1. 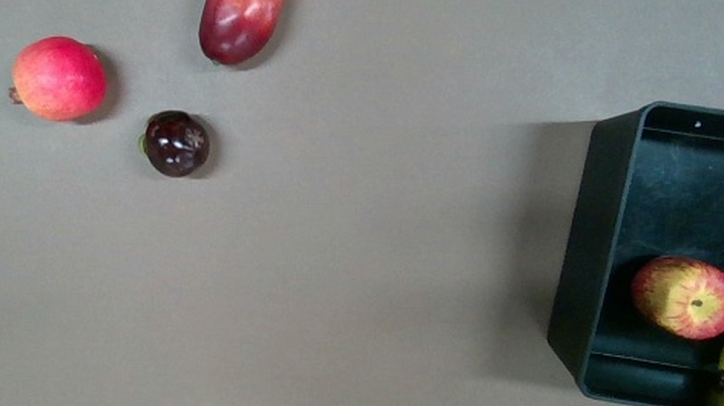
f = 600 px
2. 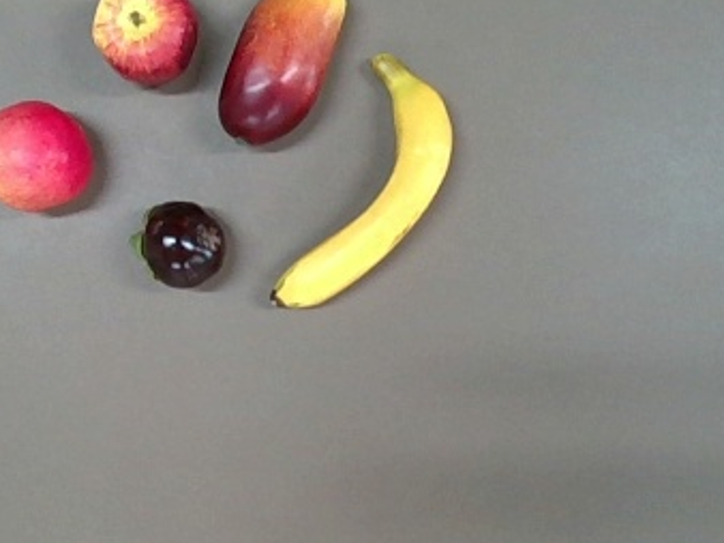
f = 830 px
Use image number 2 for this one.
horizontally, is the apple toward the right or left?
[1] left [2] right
[1] left
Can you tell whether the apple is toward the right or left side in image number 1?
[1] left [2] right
[2] right
